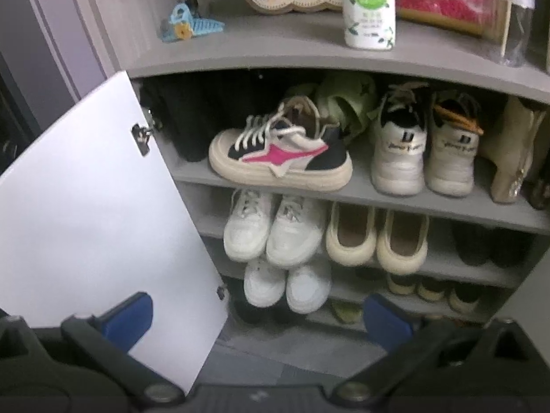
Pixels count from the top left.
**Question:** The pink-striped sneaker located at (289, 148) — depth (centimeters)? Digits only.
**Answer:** 48.5

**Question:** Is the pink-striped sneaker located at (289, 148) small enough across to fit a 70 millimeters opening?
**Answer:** No.

